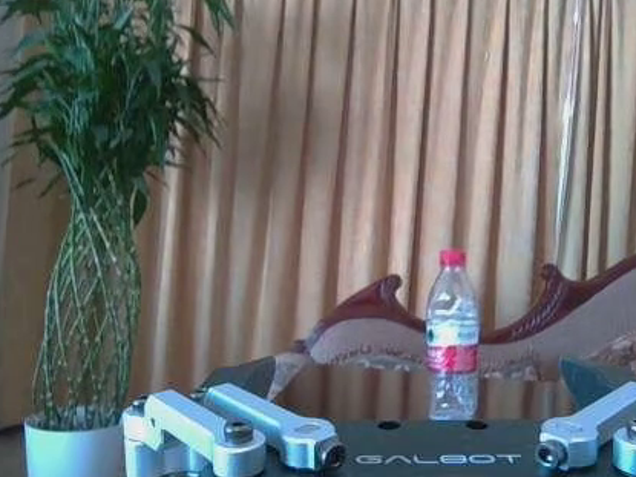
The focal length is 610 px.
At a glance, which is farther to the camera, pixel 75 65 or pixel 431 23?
pixel 431 23

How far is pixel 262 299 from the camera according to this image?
2798mm

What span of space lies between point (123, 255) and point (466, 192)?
4.717 feet

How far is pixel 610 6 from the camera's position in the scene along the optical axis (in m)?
2.564

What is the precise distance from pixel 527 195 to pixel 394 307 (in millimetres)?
881

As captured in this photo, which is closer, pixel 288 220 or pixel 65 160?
pixel 65 160

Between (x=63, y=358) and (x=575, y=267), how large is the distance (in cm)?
203.7

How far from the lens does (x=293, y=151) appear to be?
2.761 m

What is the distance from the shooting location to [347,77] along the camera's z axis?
273.0 centimetres

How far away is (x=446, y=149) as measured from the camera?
263.9cm

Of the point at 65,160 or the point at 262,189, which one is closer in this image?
the point at 65,160

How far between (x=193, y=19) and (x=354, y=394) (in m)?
2.380

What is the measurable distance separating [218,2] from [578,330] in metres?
1.798

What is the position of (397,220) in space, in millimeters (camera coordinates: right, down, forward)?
(362, -83, 2688)

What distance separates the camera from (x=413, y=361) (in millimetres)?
1905

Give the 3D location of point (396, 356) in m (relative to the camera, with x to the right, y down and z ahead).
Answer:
(0.251, 0.374, 1.905)

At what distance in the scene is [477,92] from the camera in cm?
265.3

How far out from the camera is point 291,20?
2.762 metres

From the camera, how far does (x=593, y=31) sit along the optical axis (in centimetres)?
257.1

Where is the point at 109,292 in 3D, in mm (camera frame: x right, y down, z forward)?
(-697, 181, 2133)

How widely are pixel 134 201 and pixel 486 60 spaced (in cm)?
161.2
